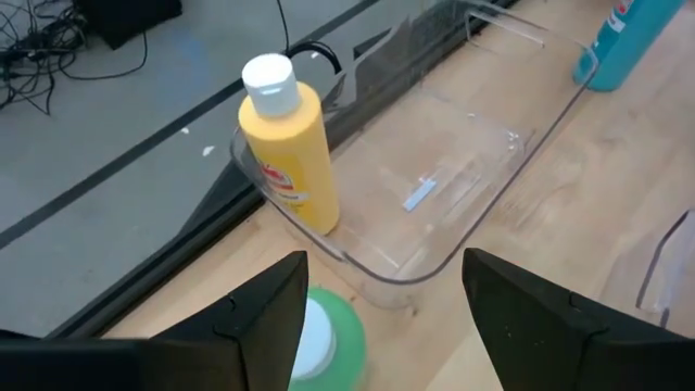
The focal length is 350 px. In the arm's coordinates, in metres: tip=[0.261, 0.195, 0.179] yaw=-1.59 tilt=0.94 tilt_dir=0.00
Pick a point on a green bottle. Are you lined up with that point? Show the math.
Green bottle: pixel (331, 352)
Where the gripper would land if lowered vertically: (371, 360)
Offset right in the picture ≈ -0.018 m
Offset up in the picture ≈ -0.021 m (as if seen from straight overhead; perspective puts the point's pixel above the landing spot)
Picture right, in the arm's axes = (cos(yaw), sin(yaw)) = (cos(-1.59), sin(-1.59)) = (-0.019, -1.000)
Picture up, in the arm's axes = (-sin(yaw), cos(yaw)) = (1.000, -0.019)
Move = offset right × picture right + offset up × picture up = -0.018 × (-0.019, -1.000) + (-0.021) × (1.000, -0.019) = (-0.021, 0.018) m
New position = tip + move = (0.261, 0.195) + (-0.021, 0.018) = (0.240, 0.213) m
Distance to move = √((-0.021)² + 0.018²) = 0.028 m
Lined up (within 0.02 m)? 0.028 ≥ 0.02, so no
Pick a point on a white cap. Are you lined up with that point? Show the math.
White cap: pixel (268, 79)
Where the gripper would land if lowered vertically: (371, 360)
Offset right in the picture ≈ -0.054 m
Offset up in the picture ≈ 0.113 m
Picture right, in the arm's axes = (cos(yaw), sin(yaw)) = (cos(-1.59), sin(-1.59)) = (-0.019, -1.000)
Picture up, in the arm's axes = (-sin(yaw), cos(yaw)) = (1.000, -0.019)
Move = offset right × picture right + offset up × picture up = -0.054 × (-0.019, -1.000) + 0.113 × (1.000, -0.019) = (0.114, 0.052) m
New position = tip + move = (0.261, 0.195) + (0.114, 0.052) = (0.375, 0.247) m
Distance to move = √(0.114² + 0.052²) = 0.125 m
Lined up (within 0.02 m)? 0.125 ≥ 0.02, so no
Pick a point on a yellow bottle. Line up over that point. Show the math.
Yellow bottle: pixel (280, 118)
Where the gripper would land if lowered vertically: (371, 360)
Offset right in the picture ≈ -0.052 m
Offset up in the picture ≈ 0.107 m
Picture right, in the arm's axes = (cos(yaw), sin(yaw)) = (cos(-1.59), sin(-1.59)) = (-0.019, -1.000)
Picture up, in the arm's axes = (-sin(yaw), cos(yaw)) = (1.000, -0.019)
Move = offset right × picture right + offset up × picture up = -0.052 × (-0.019, -1.000) + 0.107 × (1.000, -0.019) = (0.108, 0.050) m
New position = tip + move = (0.261, 0.195) + (0.108, 0.050) = (0.369, 0.245) m
Distance to move = √(0.108² + 0.050²) = 0.119 m
Lined up before the move (within 0.02 m)? 0.119 ≥ 0.02, so no
